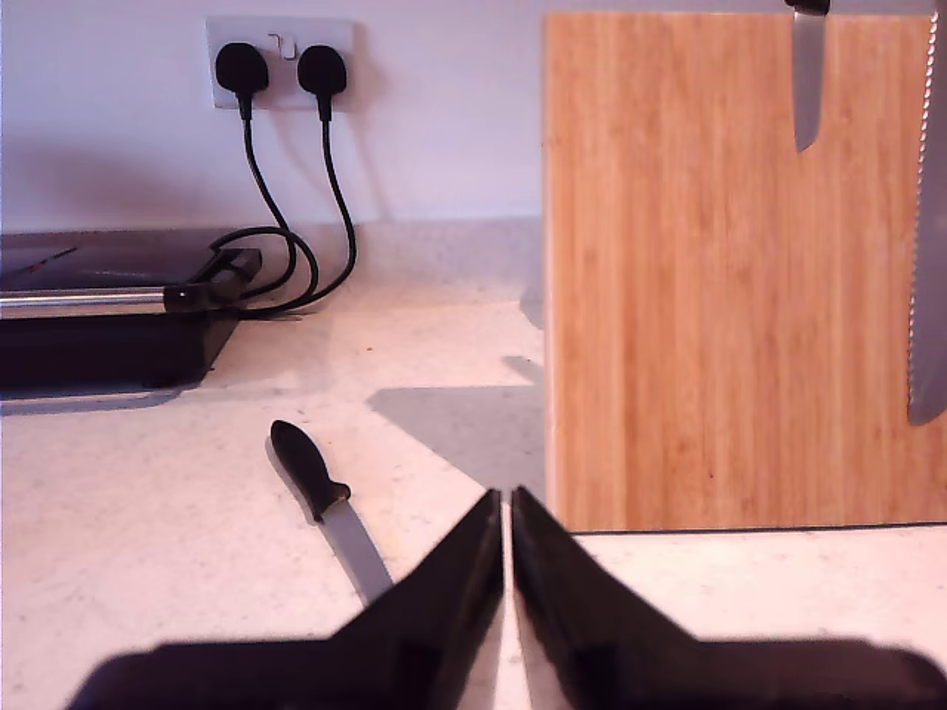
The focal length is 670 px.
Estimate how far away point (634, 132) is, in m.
0.356
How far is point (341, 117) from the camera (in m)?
0.727
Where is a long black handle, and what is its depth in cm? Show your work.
Pixel: (301, 457)
Endpoints: (291, 477), (320, 454)
Span in pixels = √((320 − 291)² + (477 − 454)²) = 37 px
Actual span ≈ 2.3 cm
Distance from the camera = focal length × actual span / span in pixels = 670 × 2.3 / 37 = 41.6 cm
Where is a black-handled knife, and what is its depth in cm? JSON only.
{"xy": [327, 496], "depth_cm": 38.1}
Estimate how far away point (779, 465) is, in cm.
36.7
